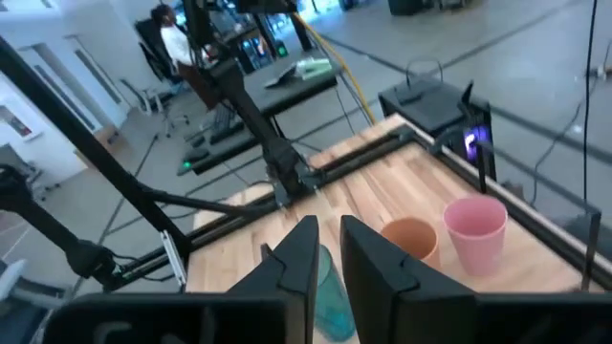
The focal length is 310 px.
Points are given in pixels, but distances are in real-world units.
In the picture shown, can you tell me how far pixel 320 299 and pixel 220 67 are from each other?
21.81 inches

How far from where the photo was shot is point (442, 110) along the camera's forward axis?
1.260m

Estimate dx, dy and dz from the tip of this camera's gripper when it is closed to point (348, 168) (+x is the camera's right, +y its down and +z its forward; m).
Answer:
(0.114, -0.035, 0.777)

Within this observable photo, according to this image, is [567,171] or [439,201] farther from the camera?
[567,171]

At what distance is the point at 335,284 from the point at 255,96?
1.063 meters

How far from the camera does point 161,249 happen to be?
36.81 inches

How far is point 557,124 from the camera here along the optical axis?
2052 mm

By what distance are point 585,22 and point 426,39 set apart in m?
1.607

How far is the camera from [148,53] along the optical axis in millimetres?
4864

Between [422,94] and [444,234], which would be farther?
[422,94]

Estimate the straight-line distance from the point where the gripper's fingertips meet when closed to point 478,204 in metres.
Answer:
0.429

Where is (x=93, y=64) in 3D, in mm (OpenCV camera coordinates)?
(-3439, -1788, 4990)

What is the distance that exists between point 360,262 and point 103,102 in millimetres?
6215

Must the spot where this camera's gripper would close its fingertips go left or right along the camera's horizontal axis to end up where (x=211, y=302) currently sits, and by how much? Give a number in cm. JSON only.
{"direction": "left", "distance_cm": 2.1}

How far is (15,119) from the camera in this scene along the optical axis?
4.255 m

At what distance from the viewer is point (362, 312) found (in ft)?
0.269

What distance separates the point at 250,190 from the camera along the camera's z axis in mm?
1015

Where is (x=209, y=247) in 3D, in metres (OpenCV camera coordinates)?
(-0.270, 0.207, 0.883)

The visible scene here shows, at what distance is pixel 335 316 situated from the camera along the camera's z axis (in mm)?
441

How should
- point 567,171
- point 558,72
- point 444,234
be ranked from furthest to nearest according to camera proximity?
point 558,72, point 567,171, point 444,234

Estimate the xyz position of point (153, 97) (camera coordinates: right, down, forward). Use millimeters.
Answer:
(-2564, -1296, 5227)

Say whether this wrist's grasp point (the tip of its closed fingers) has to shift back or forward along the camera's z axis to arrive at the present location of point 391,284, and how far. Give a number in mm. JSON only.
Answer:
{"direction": "back", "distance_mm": 46}

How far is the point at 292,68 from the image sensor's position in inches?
51.98

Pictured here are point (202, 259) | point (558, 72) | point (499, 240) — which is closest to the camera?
point (499, 240)

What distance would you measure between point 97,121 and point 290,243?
241.23 inches

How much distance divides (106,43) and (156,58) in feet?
2.834

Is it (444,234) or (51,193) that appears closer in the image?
(444,234)
